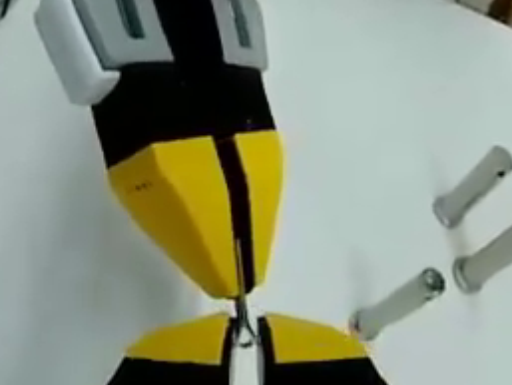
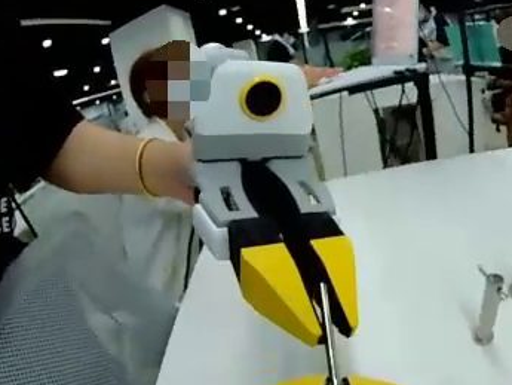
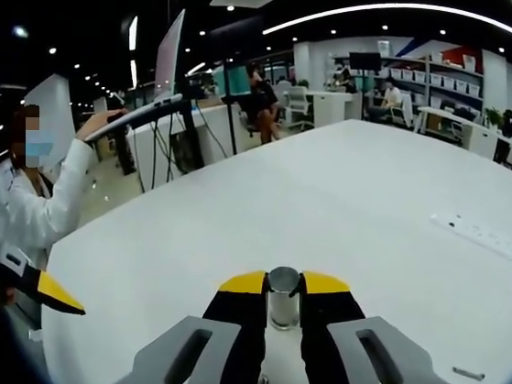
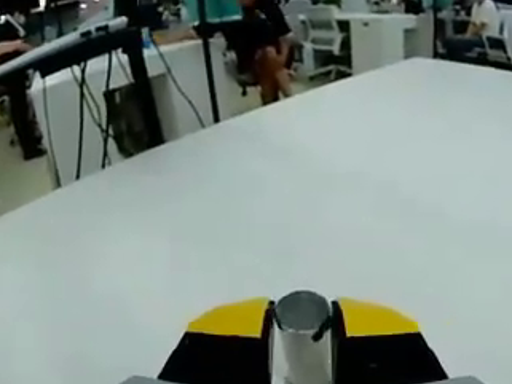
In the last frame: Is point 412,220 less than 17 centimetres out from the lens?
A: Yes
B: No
B
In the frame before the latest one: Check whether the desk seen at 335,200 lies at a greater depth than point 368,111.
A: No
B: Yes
A
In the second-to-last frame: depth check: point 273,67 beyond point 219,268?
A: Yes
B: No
A
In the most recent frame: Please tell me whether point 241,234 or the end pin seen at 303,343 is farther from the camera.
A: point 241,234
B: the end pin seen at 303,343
A
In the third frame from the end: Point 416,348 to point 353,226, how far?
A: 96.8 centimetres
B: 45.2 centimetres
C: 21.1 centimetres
C
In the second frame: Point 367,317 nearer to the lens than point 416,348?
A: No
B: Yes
A
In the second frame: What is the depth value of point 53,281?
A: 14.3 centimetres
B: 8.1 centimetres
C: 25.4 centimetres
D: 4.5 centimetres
C
